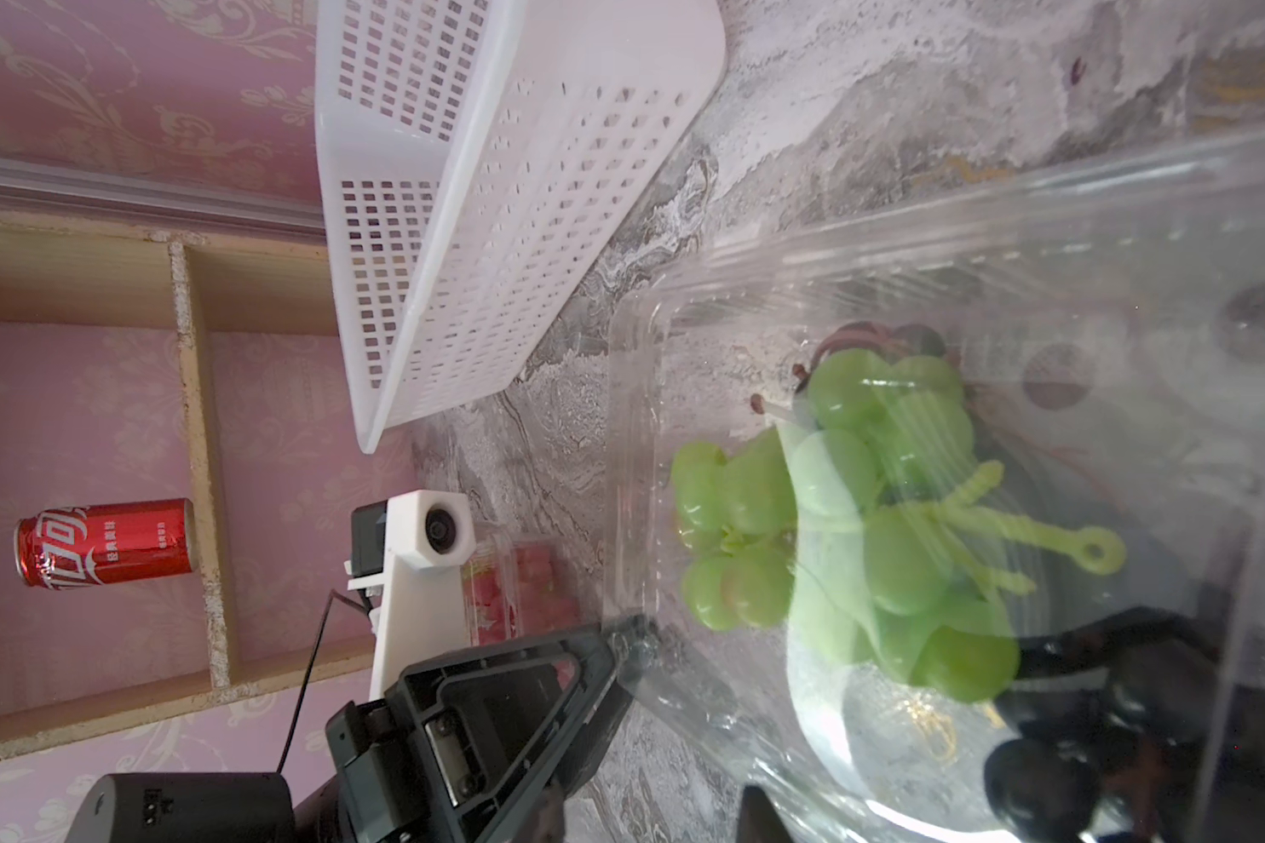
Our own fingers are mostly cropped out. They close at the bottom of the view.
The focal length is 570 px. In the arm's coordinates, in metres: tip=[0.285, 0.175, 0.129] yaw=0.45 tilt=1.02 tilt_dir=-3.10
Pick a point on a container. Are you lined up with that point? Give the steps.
Container: pixel (1188, 310)
Where the gripper would land if lowered vertically: (1000, 661)
Gap right in the image ≈ 0.033 m
Gap up in the image ≈ 0.084 m
Image right, in the arm's axes = (cos(yaw), sin(yaw)) = (cos(0.45), sin(0.45)) = (0.900, 0.435)
Image up, in the arm's axes = (-sin(yaw), cos(yaw)) = (-0.435, 0.900)
Move = gap right × image right + gap up × image up = 0.033 × (0.900, 0.435) + 0.084 × (-0.435, 0.900) = (-0.007, 0.090) m
Target = tip + move = (0.285, 0.175) + (-0.007, 0.090) = (0.278, 0.265) m
Distance to move = √((-0.007)² + 0.090²) = 0.090 m
Lined up (within 0.02 m)? 0.090 ≥ 0.02, so no
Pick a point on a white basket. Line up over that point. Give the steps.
White basket: pixel (507, 111)
Where the gripper would land if lowered vertically: (1000, 661)
Gap right in the image ≈ -0.102 m
Gap up in the image ≈ 0.147 m
Image right, in the arm's axes = (cos(yaw), sin(yaw)) = (cos(0.45), sin(0.45)) = (0.900, 0.435)
Image up, in the arm's axes = (-sin(yaw), cos(yaw)) = (-0.435, 0.900)
Move = gap right × image right + gap up × image up = -0.102 × (0.900, 0.435) + 0.147 × (-0.435, 0.900) = (-0.156, 0.088) m
Target = tip + move = (0.285, 0.175) + (-0.156, 0.088) = (0.129, 0.263) m
Distance to move = √((-0.156)² + 0.088²) = 0.179 m
Lined up to begin with (within 0.02 m)? 0.179 ≥ 0.02, so no
